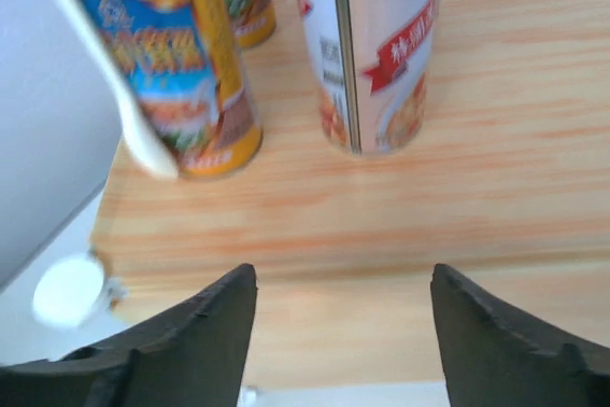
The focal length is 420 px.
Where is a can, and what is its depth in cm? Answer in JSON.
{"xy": [161, 20], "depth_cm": 16.5}
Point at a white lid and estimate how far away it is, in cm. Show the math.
Pixel: (68, 295)
Endpoints: (33, 297), (105, 286)
Size in pixels = √((105 - 33)² + (297 - 286)²) = 73 px
True size ≈ 3.7 cm
Depth = focal length × true size / size in pixels = 420 × 3.7 / 73 = 21.3 cm
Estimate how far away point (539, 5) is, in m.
0.308
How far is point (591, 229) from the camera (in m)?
0.211
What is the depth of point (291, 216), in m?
0.231
